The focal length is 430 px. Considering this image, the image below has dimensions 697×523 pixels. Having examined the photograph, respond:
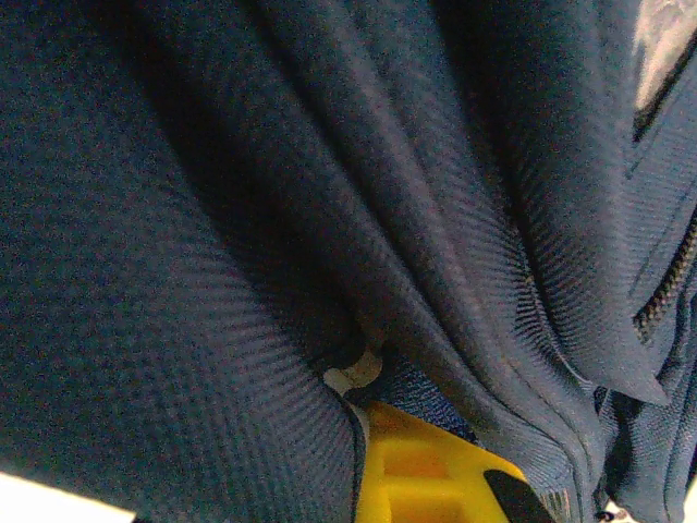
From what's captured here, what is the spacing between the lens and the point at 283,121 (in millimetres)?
63

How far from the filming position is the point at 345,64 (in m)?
0.061

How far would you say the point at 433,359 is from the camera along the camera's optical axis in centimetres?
9.4

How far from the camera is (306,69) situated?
60 mm

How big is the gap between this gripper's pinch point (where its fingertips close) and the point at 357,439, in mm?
24

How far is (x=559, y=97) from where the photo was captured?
0.079m

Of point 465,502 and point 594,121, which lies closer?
point 465,502

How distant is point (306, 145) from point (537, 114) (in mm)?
47

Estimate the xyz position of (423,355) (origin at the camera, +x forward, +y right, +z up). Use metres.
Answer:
(0.093, 0.018, -0.020)

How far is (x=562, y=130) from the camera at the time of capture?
0.270ft

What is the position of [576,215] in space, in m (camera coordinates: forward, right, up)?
(0.092, 0.051, 0.011)

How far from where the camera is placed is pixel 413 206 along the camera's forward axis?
74 millimetres

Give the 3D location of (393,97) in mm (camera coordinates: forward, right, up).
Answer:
(67, 8, 26)

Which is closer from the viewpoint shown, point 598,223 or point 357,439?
point 357,439

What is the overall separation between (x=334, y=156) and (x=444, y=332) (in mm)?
46

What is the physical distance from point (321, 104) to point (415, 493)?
0.187 feet

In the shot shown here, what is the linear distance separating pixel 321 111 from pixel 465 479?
0.058m

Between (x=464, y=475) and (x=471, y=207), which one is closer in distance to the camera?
(x=464, y=475)

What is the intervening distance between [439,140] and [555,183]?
3.1cm

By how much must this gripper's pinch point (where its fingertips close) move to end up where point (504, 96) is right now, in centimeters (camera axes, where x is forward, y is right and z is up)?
(-1.3, 3.0, 6.6)

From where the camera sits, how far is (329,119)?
0.212ft

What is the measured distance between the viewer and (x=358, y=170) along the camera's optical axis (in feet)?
0.229

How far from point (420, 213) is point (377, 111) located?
0.019m
